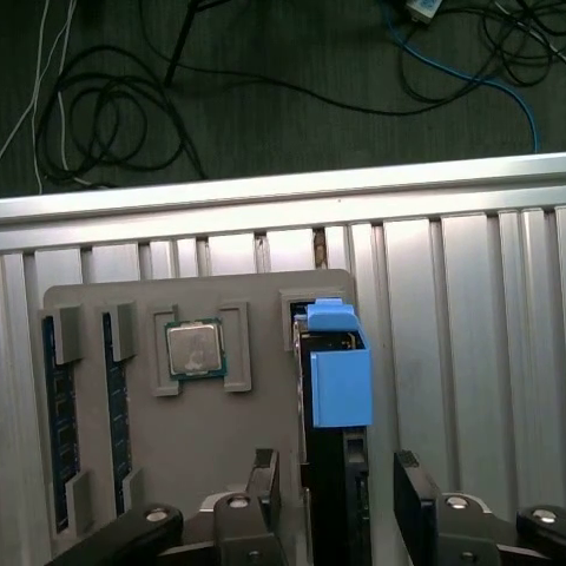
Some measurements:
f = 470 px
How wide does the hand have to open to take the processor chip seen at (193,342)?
3.4 centimetres.
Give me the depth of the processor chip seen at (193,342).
29.8 centimetres.
